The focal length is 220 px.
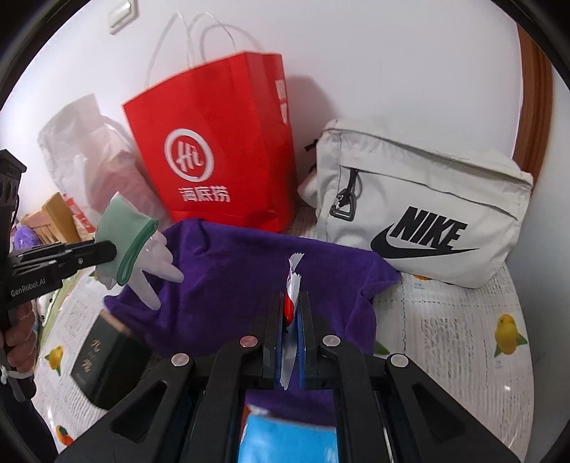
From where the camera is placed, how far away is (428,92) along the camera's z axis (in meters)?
0.241

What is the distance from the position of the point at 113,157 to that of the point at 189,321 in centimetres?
33.1

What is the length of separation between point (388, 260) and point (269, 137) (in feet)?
0.699

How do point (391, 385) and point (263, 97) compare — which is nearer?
point (391, 385)

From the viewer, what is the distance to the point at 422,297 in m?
0.242

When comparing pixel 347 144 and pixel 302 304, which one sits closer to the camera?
pixel 302 304

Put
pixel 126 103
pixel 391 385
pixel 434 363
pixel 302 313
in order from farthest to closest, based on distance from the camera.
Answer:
pixel 126 103
pixel 434 363
pixel 302 313
pixel 391 385

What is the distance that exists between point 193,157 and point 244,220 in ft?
0.394

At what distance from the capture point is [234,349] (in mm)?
69

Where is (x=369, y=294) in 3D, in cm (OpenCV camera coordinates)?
(8.8, 5.7, 22.4)

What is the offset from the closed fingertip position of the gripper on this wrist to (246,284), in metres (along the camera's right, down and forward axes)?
(-0.059, 0.021, 0.160)

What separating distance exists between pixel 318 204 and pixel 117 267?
0.859 ft

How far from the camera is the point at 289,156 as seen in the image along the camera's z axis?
32.3 centimetres

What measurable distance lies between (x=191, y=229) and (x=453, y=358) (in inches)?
16.63

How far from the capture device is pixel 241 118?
8.44 inches

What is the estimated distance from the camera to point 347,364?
0.201 feet

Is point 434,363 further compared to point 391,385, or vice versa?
point 434,363

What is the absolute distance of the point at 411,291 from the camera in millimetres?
252

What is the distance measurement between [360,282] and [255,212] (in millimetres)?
170

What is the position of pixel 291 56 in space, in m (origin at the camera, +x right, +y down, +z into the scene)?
(0.003, -0.288, 0.250)

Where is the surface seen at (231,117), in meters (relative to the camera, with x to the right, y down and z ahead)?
(-0.067, -0.142, 0.215)

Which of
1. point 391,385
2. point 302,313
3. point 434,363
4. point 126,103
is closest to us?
point 391,385

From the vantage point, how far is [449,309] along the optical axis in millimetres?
221

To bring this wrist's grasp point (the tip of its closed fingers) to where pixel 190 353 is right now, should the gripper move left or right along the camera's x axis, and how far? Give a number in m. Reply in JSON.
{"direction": "left", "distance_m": 0.119}

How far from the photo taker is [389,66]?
0.230 meters

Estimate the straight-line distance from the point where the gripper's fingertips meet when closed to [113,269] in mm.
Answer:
162

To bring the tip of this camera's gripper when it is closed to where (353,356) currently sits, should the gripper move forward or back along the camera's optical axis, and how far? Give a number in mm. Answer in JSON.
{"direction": "back", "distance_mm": 64}
